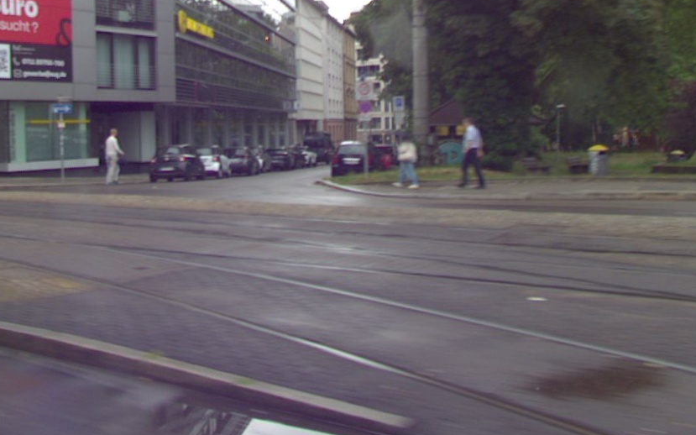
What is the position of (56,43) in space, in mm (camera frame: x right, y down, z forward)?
(-11848, -6841, 32422)

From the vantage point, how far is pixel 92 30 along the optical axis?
1345 inches

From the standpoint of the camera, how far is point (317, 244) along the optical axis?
43.7ft

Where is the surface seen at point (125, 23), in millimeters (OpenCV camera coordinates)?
(-10061, -8515, 36504)

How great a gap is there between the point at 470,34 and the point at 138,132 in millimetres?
18360

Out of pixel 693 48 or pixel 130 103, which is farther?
pixel 693 48

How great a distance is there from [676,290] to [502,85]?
2031cm

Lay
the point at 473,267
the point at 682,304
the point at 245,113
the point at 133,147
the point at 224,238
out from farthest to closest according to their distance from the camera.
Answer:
the point at 245,113
the point at 133,147
the point at 224,238
the point at 473,267
the point at 682,304

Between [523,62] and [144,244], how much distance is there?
17.7m

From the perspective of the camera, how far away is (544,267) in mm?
10693

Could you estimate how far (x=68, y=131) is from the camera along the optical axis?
112 ft

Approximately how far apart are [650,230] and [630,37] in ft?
46.1

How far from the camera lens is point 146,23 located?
37337 mm

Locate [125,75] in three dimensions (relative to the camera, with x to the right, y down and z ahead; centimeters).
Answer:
(-996, -617, 3627)

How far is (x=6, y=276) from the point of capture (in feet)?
32.1

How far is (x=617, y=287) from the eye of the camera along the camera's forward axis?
30.0ft

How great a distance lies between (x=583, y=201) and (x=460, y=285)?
1204 centimetres

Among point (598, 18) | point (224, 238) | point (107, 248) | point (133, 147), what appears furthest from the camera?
point (133, 147)

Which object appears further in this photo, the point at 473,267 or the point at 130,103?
the point at 130,103

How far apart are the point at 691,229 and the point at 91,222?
11.2m

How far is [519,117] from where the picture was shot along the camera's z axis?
28413 mm

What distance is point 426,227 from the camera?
15.8 m

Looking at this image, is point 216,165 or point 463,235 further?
point 216,165
